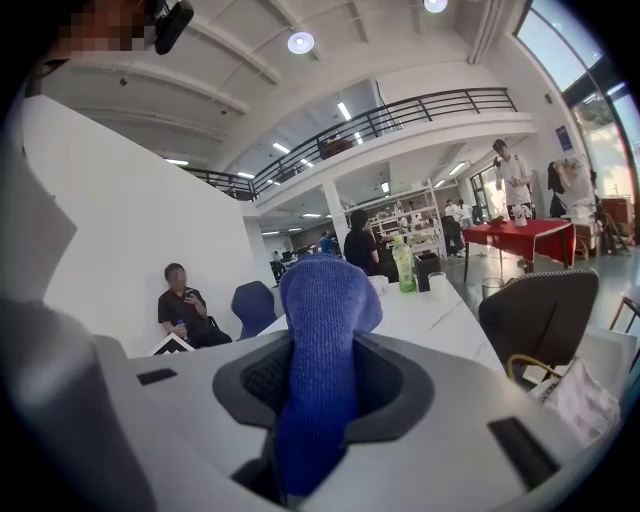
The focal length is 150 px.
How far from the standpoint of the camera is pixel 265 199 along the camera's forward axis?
3.96m

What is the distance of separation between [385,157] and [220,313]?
12.582ft

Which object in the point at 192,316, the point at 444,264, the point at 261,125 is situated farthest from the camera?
the point at 261,125

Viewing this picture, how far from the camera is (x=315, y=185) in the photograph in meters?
3.36

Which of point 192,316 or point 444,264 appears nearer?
point 192,316

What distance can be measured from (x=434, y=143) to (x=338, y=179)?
2183 mm

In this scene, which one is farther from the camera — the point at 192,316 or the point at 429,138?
the point at 429,138

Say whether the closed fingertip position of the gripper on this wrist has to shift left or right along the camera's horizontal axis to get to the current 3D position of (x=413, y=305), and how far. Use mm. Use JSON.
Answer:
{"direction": "right", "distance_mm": 303}

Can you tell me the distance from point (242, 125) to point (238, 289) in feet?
19.19

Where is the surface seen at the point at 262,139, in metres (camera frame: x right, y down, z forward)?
(-1.985, -3.874, 4.027)

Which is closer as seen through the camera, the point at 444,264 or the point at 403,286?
the point at 403,286

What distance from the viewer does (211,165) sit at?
193.79 inches

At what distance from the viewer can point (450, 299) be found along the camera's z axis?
382mm

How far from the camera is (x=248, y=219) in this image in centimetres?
430.4

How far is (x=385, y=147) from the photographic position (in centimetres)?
253.8

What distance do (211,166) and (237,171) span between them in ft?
4.18

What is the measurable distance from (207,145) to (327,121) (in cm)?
479.8

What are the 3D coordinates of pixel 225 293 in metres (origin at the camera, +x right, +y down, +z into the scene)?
(-1.240, 0.462, 1.702)

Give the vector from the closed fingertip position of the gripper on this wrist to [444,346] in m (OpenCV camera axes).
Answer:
(0.265, 0.137, 0.134)

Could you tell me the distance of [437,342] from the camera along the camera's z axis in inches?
10.24

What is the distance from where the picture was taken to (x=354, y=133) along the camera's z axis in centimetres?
307.1

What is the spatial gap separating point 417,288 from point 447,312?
20.1 centimetres

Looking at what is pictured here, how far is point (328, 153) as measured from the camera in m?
3.44

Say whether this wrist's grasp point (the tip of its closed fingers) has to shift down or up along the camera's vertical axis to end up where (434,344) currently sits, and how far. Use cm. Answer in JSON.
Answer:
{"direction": "down", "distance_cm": 13.8}

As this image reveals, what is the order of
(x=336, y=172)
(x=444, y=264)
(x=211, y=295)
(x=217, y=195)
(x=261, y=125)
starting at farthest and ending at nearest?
(x=261, y=125), (x=336, y=172), (x=444, y=264), (x=217, y=195), (x=211, y=295)

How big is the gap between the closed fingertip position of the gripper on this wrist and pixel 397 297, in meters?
0.52

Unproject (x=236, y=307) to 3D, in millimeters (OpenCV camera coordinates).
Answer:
(-856, 498, 1337)
